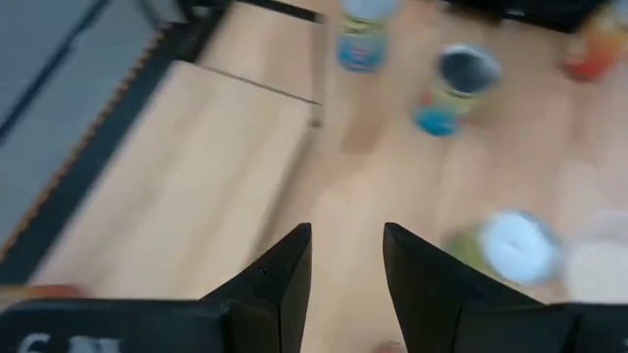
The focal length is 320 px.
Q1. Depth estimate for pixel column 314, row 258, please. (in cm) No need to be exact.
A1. 37 cm.

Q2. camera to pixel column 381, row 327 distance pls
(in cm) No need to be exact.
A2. 35 cm.

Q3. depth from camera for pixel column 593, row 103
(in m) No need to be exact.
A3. 0.44 m.

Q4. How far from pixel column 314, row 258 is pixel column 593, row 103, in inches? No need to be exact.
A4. 17 in.

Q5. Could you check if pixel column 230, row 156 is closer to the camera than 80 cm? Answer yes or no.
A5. Yes.

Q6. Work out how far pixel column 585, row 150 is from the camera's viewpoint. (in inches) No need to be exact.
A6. 16 in.

